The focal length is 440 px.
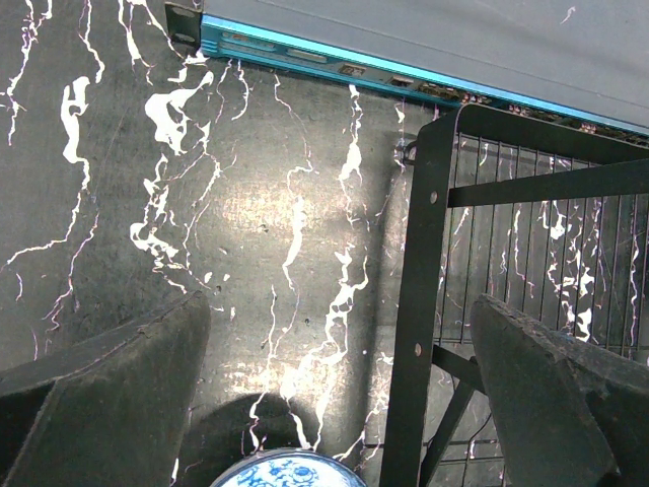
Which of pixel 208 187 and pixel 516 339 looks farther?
pixel 208 187

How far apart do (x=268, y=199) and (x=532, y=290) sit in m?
0.230

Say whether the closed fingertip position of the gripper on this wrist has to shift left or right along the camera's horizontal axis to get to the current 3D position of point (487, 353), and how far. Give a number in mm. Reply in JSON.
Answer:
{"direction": "right", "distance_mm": 44}

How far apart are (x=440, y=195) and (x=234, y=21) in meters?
0.156

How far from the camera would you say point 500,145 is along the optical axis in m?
0.346

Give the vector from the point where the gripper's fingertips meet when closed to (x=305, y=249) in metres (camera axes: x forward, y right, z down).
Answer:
(0.157, -0.018, -0.015)

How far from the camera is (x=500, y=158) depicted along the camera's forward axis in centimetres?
34.8

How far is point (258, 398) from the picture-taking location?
0.297m

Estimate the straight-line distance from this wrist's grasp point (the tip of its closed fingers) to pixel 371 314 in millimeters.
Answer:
175

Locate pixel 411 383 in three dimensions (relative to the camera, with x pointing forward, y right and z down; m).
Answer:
(0.274, 0.055, 0.088)

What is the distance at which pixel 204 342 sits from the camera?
14.7 cm

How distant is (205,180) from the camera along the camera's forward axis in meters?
0.290

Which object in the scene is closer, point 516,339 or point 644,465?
point 644,465

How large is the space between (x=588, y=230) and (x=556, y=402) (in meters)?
0.344

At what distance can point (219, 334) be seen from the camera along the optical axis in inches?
11.44

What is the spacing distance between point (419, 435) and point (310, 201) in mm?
167

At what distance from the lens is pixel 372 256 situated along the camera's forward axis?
0.319 m

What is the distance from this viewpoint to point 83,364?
0.278ft

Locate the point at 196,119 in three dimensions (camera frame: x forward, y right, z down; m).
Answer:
(0.288, -0.083, -0.080)

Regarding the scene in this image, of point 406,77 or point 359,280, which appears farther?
point 359,280

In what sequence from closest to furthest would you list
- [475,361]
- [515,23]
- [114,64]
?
1. [475,361]
2. [114,64]
3. [515,23]

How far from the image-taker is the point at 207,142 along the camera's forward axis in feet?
0.953

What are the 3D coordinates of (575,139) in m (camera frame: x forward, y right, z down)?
(0.292, 0.173, -0.072)

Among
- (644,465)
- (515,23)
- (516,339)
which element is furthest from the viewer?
(515,23)

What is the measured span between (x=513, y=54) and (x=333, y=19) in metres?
0.133

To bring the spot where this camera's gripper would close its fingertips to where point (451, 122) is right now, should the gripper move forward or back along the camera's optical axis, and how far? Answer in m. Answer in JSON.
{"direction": "forward", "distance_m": 0.114}

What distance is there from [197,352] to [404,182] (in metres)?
0.228
